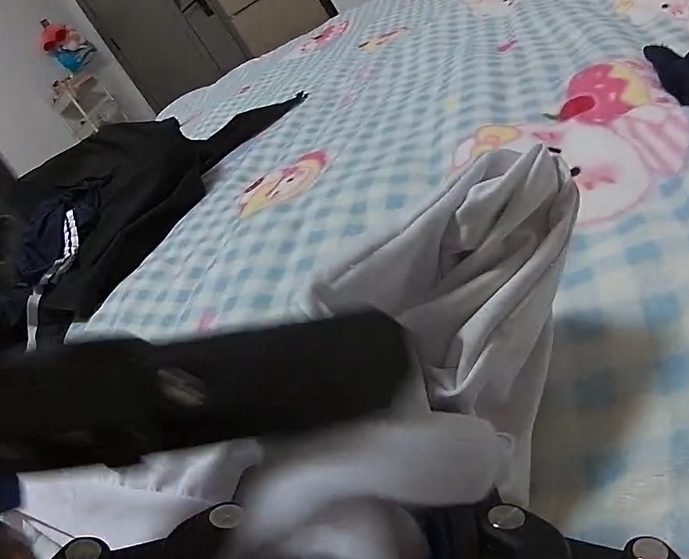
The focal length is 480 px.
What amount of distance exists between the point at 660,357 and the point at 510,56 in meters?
0.427

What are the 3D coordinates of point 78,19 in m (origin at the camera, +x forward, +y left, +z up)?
(2.470, 1.739, 1.717)

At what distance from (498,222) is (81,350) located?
0.099 meters

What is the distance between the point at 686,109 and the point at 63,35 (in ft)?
10.380

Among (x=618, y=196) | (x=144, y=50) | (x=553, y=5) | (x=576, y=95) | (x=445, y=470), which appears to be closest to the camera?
(x=445, y=470)

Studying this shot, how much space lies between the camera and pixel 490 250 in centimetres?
11.8

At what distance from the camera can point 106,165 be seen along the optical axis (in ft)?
2.092

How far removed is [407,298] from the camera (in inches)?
4.59

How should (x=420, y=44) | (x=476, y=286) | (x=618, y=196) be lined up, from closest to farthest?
(x=476, y=286) < (x=618, y=196) < (x=420, y=44)

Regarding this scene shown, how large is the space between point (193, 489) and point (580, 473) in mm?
130

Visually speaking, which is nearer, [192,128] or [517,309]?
[517,309]

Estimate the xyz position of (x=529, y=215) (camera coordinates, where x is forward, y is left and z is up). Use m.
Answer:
(0.120, -0.049, 0.017)

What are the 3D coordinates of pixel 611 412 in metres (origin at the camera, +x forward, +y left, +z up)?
(0.130, -0.083, -0.041)

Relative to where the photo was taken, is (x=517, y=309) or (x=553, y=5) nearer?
(x=517, y=309)

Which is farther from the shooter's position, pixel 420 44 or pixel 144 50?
pixel 144 50

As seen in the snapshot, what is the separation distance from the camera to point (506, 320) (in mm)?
116

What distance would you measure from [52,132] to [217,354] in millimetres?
2814

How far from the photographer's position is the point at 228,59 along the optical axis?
261.6 cm

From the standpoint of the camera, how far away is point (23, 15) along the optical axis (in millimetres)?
2104

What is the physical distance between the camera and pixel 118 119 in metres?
2.585

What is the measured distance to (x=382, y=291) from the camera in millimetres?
115

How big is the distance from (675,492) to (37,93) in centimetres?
297.6

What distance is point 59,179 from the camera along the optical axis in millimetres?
642
